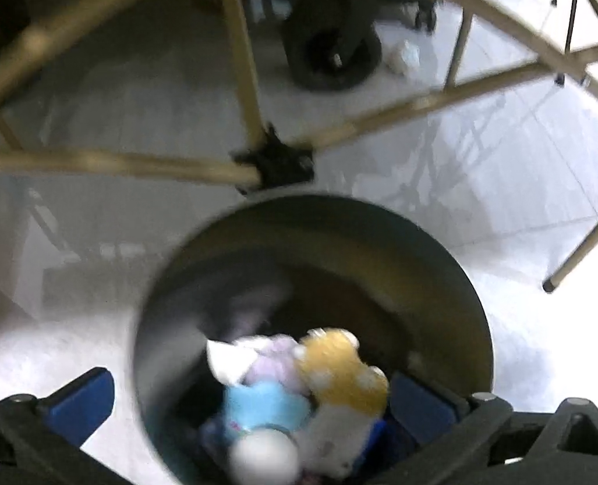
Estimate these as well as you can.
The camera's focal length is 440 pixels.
Q1. What's the camera depth reading for the blue plush at pixel (261, 405), in centimetres?
A1. 37.6 centimetres

Q2. Is the white ball at pixel (263, 460) or is the dark round bin at pixel (459, 294) the farther one from the camera?
A2. The white ball

Q3. Estimate depth: the yellow plush at pixel (338, 364). Answer in centimetres.
A3. 38.3 centimetres

Q4. How much distance separates the camera from the spot at pixel (82, 393), in centimetres?
A4. 10.3 centimetres

Q5. Given the spot at pixel (223, 105) and the spot at pixel (102, 338), return the one farther from the camera.
A5. The spot at pixel (223, 105)

Q6. how far away is the spot at pixel (522, 27) from the camera in this shot
Answer in centimetres.
A6. 18.8 centimetres

Q7. i need the depth for the spot at pixel (591, 367)
Answer in centimetres.
A7. 51.2 centimetres

Q8. Estimate how far from the lens the spot at pixel (393, 180) is. Answer in centimetres.
A8. 66.7 centimetres

